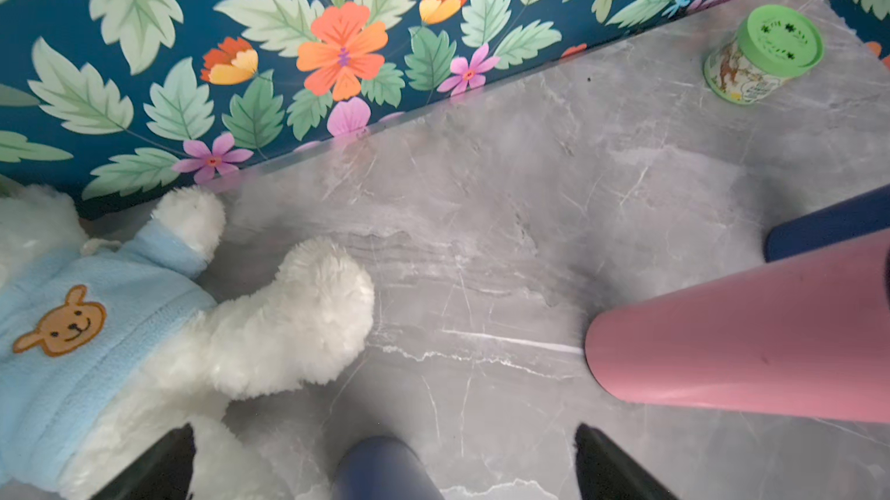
Prompt: what's the forward distance to the toy seen at (58, 352) from the fingertips along the gripper's axis
Answer in m. Tell me briefly.
Response: Something like 0.088 m.

Prompt: Sideways move to line up with the cloth seen at (78, 318), please. Answer in m. Tell me briefly.
Response: Roughly 0.169 m left for the cloth seen at (78, 318).

Prompt: How far ahead along the tool axis is the cloth seen at (78, 318) from the TCP in m? Tell me briefly.
Response: 0.105 m or so.

Prompt: How far to the left or right of where the gripper is pointing is the toy seen at (58, 352) in m? Tell me briefly.
Response: 0.169 m left, approximately.

